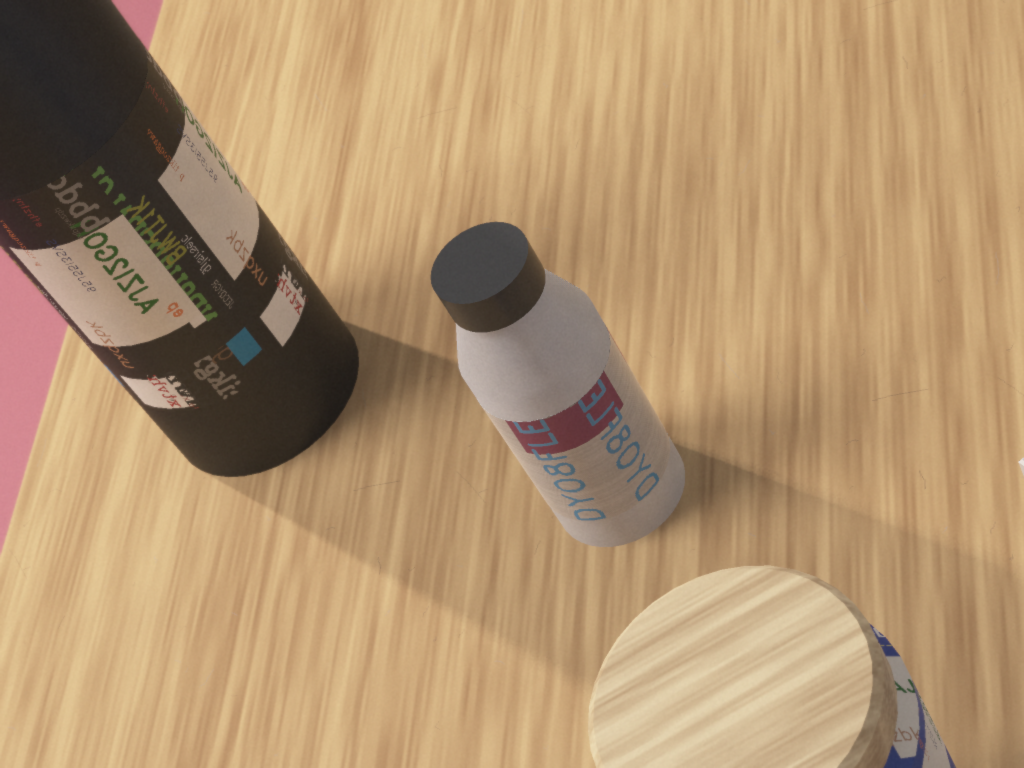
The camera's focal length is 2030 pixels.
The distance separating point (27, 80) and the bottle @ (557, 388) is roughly 17.8cm.
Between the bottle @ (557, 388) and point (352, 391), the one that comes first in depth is the bottle @ (557, 388).
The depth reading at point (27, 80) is 58.9cm.
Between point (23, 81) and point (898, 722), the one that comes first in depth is point (898, 722).
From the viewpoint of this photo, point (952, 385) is 62.3cm away.
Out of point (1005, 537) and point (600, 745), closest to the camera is point (600, 745).
